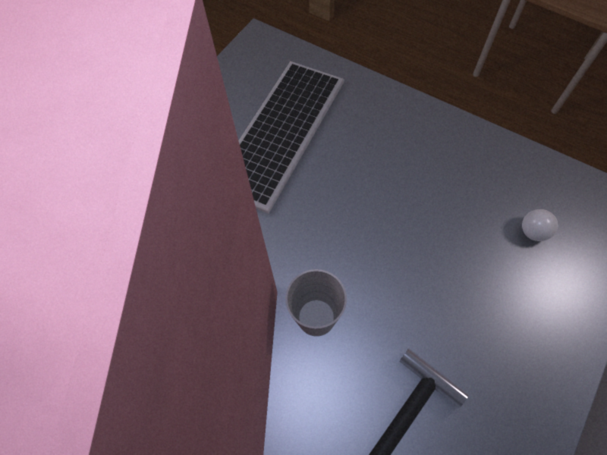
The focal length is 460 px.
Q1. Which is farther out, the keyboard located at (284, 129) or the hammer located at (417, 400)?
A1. keyboard

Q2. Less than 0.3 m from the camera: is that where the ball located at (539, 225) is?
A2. Nope.

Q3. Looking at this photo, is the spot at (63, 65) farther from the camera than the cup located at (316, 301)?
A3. Nope.

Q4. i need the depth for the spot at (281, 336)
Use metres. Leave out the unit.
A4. 0.778

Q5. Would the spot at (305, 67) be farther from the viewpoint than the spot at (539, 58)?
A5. Nope.

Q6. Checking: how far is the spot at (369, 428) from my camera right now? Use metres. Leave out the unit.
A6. 0.712

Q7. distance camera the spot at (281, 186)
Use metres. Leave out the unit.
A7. 0.892

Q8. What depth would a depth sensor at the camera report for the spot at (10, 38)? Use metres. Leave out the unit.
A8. 0.267

